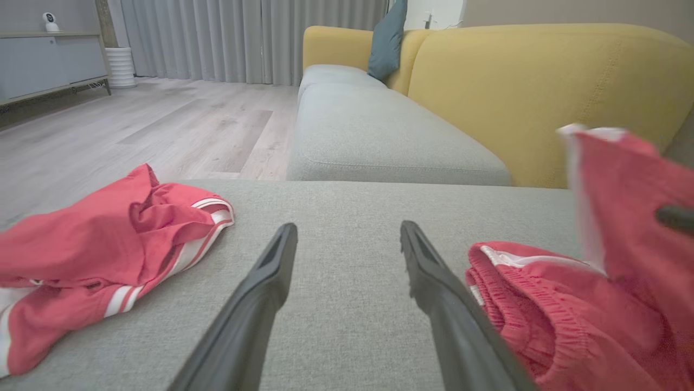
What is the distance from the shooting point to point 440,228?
323 mm

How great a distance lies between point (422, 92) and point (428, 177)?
0.902 metres

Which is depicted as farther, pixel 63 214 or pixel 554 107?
pixel 554 107

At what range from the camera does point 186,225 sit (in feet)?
0.755

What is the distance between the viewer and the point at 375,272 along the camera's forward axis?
0.253 m

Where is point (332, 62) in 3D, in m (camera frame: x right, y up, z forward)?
(-0.140, 1.405, 2.551)

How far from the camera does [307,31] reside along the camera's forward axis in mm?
2492

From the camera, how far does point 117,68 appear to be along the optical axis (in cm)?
248.2

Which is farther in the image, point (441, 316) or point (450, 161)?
point (450, 161)

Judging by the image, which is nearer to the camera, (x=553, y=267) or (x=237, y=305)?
(x=237, y=305)

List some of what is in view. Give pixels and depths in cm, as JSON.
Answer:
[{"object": "shorts", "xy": [547, 304], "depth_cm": 16.2}]

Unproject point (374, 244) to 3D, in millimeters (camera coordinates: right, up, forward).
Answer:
(30, -40, 289)

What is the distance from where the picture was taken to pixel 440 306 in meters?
0.074

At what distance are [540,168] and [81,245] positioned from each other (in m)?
0.832

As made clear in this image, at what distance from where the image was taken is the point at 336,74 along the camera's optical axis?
1.808 meters

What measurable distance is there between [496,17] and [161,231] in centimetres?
175.1

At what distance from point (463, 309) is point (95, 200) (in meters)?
0.334

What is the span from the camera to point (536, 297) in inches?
6.62
